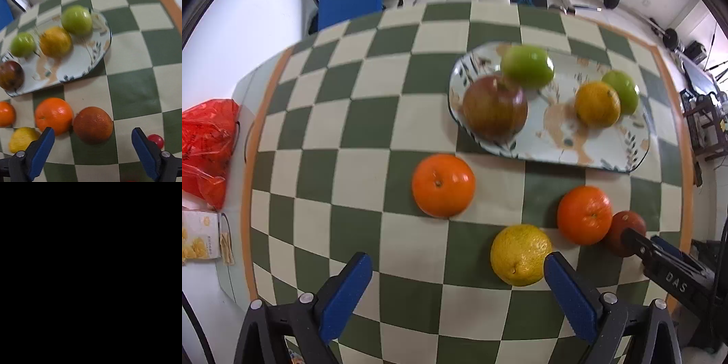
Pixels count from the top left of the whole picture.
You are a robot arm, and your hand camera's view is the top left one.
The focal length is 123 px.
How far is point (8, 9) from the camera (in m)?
0.583
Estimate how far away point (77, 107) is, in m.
0.210
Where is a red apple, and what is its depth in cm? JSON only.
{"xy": [10, 75], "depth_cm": 20.0}
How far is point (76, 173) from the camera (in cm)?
19.8
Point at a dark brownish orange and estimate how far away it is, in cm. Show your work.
Location: (92, 124)
Edge pixels: (79, 112), (108, 139)
Apparent size = sqrt((108 - 79)**2 + (139 - 112)**2) = 40 px
True size ~ 5.3 cm
Distance from the camera = focal length * true size / apparent size = 123 * 5.3 / 40 = 16.3 cm
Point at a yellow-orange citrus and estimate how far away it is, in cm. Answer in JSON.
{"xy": [55, 41], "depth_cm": 17.9}
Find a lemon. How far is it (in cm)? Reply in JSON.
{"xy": [22, 138], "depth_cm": 17.8}
